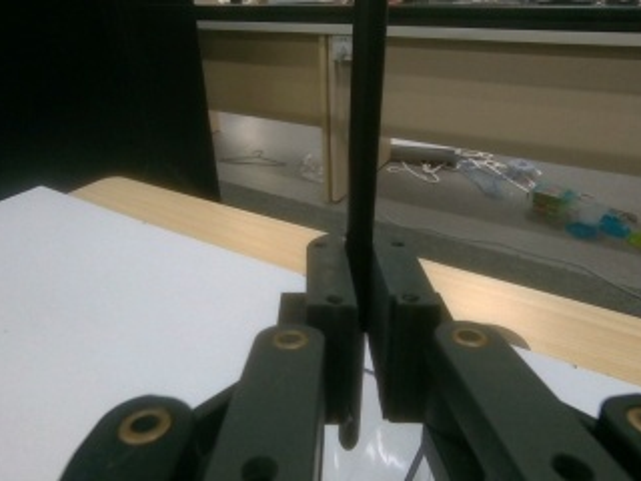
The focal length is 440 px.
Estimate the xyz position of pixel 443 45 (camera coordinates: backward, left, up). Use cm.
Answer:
(-129.7, -36.7, 58.3)

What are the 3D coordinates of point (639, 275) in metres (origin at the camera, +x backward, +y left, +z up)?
(-1.403, -1.029, -0.113)

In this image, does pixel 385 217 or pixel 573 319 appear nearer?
pixel 573 319

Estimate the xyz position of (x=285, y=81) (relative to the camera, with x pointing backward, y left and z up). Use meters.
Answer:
(-1.592, 0.129, 0.583)

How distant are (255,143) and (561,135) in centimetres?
159.2

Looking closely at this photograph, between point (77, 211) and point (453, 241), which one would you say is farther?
point (453, 241)

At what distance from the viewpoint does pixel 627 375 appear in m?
0.287

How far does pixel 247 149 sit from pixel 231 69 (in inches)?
28.43

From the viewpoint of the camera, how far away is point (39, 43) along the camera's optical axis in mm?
862

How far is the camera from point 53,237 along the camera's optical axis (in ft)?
1.393

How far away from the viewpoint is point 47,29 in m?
0.873

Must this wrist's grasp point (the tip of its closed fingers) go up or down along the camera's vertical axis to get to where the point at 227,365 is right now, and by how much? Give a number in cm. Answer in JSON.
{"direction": "down", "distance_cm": 7.5}

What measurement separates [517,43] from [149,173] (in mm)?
1077

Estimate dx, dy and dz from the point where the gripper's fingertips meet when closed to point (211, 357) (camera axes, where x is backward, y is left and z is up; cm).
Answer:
(-17.6, 8.0, -7.1)

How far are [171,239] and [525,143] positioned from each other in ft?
4.161

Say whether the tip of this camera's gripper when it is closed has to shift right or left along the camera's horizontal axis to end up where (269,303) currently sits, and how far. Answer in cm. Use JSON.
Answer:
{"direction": "left", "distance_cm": 4.7}

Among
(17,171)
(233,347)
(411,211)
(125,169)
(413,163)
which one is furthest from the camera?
(413,163)

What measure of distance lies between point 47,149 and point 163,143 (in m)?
0.314

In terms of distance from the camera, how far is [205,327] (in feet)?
1.026

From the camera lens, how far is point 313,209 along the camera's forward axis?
1784mm

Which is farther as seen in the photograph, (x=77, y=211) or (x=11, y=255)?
(x=77, y=211)

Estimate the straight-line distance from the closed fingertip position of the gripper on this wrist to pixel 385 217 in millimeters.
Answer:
1640

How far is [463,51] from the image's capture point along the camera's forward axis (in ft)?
4.216

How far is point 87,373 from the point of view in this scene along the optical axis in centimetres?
27.9

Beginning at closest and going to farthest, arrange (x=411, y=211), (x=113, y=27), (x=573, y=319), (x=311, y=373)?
(x=311, y=373), (x=573, y=319), (x=113, y=27), (x=411, y=211)

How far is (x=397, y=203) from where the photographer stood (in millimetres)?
1817

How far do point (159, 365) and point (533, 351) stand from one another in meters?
0.258
